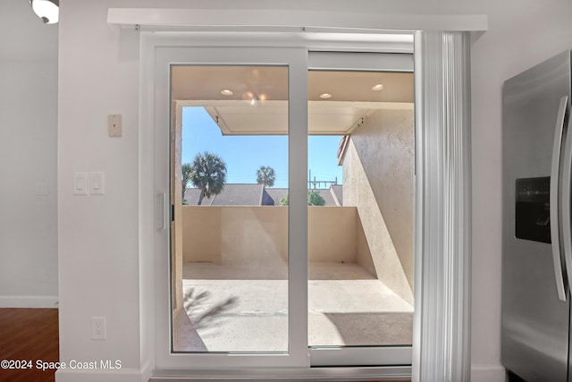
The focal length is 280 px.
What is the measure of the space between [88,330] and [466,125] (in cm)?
242

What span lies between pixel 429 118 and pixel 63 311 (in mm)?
2336

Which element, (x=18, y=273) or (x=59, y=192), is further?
(x=18, y=273)

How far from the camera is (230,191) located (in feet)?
5.87

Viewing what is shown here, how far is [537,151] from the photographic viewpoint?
4.41 ft

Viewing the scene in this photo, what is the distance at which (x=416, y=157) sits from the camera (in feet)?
5.19

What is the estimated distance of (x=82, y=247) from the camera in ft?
5.35

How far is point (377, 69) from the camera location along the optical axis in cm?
181

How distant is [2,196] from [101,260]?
193cm

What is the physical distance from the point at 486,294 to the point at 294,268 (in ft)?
3.70

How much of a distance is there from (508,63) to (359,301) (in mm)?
1704

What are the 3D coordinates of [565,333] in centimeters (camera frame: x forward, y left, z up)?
(122, -121, -62)

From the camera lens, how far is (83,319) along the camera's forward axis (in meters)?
1.63

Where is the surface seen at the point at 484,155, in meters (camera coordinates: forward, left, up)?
(1.63, -1.15, 0.21)

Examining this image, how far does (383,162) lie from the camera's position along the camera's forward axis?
193 centimetres

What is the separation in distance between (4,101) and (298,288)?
3.21 metres

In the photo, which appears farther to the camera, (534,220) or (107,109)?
(107,109)

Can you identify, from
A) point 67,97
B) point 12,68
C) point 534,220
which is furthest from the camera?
point 12,68

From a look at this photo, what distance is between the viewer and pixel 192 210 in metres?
1.79

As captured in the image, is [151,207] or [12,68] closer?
[151,207]

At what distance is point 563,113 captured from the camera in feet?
3.89

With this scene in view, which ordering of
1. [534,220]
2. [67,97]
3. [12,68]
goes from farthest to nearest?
[12,68] > [67,97] > [534,220]

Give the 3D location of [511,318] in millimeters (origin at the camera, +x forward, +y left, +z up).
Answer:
(1514, -1213, -682)
